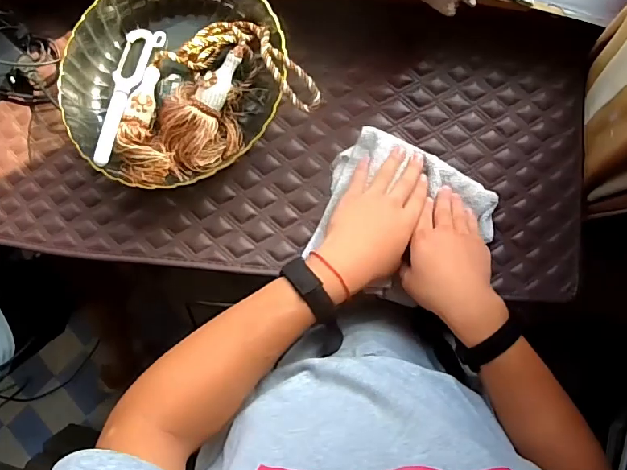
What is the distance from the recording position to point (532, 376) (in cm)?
41.3

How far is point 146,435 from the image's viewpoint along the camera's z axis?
355mm

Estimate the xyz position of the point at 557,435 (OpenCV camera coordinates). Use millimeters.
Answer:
(222, 188, 390)

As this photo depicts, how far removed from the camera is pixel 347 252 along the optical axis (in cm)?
46.7

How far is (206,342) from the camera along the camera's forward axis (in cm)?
40.8

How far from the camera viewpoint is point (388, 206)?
49.8cm

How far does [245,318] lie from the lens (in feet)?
1.396

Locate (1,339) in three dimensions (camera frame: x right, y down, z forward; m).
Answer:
(-0.505, 0.169, 0.669)

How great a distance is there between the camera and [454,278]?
457 mm

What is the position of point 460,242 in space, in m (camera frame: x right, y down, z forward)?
(0.150, 0.009, 0.489)

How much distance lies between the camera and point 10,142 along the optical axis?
1.906 ft

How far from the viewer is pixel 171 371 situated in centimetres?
38.9
